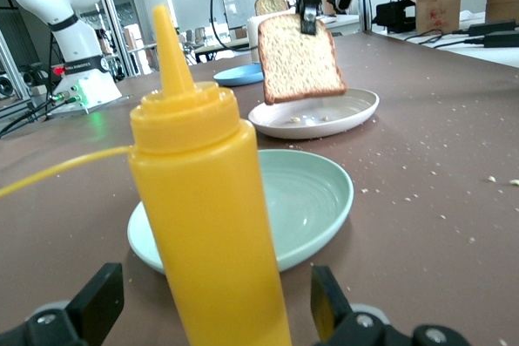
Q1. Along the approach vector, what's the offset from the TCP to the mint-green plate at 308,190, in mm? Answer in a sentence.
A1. Measured along the approach axis, the fingertips are short of the mint-green plate at 308,190 by 161 mm.

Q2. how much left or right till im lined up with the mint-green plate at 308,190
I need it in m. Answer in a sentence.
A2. The sideways correction needed to align the end effector with the mint-green plate at 308,190 is 0.076 m right.

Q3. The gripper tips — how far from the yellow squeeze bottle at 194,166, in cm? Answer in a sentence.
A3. The gap from the gripper tips to the yellow squeeze bottle at 194,166 is around 7.9 cm.

